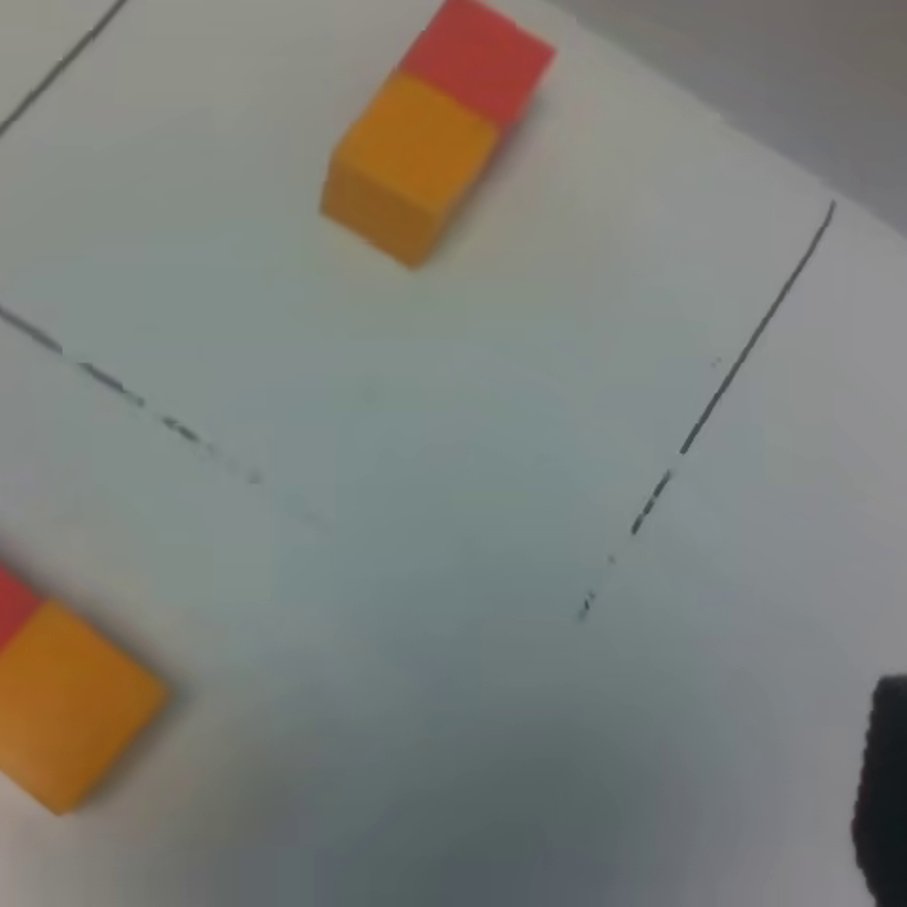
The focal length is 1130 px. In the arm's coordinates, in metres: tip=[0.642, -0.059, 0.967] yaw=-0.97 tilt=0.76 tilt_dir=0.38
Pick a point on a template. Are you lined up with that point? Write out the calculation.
Template: at (420, 142)
Spot straight below the gripper: (191, 826)
Offset right in the picture ≈ 0.063 m
Offset up in the picture ≈ 0.209 m
Picture right, in the arm's axes = (cos(yaw), sin(yaw)) = (cos(-0.97), sin(-0.97)) = (0.565, -0.825)
Picture up, in the arm's axes = (-sin(yaw), cos(yaw)) = (0.825, 0.565)
Move = offset right · picture right + offset up · picture up = 0.063 · (0.565, -0.825) + 0.209 · (0.825, 0.565) = (0.208, 0.066) m
Target = tip + move = (0.642, -0.059) + (0.208, 0.066) = (0.850, 0.007) m
Distance to move = √(0.208² + 0.066²) = 0.218 m
Lined up (within 0.02 m)? 0.218 ≥ 0.02, so no
